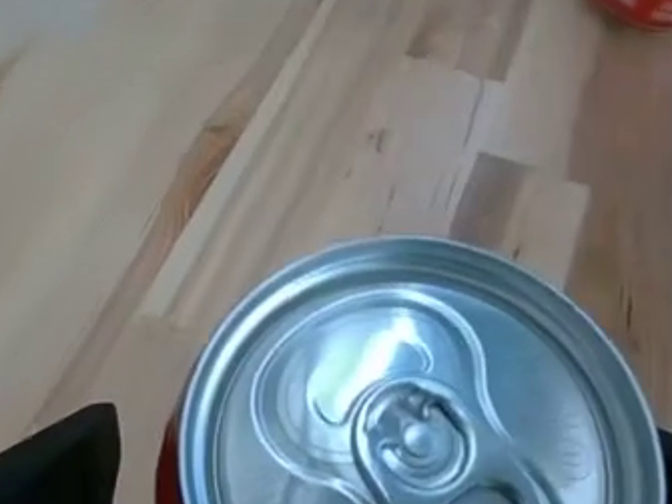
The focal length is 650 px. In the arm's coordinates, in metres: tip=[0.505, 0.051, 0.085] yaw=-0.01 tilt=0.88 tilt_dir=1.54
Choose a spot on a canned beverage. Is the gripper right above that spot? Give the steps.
Canned beverage: pixel (412, 476)
Where the gripper would land: (362, 429)
Offset right in the picture ≈ 0.003 m
Offset up in the picture ≈ -0.016 m
Picture right, in the arm's axes = (cos(yaw), sin(yaw)) = (cos(-0.01), sin(-0.01)) = (1.000, -0.010)
Picture up, in the arm's axes = (-sin(yaw), cos(yaw)) = (0.010, 1.000)
Move = offset right × picture right + offset up × picture up = 0.003 × (1.000, -0.010) + (-0.016) × (0.010, 1.000) = (0.003, -0.016) m
Goal = tip + move = (0.505, 0.051) + (0.003, -0.016) = (0.508, 0.035) m
Length of the move = √(0.003² + (-0.016)²) = 0.016 m
Lined up (within 0.02 m)? 0.016 < 0.02, so yes
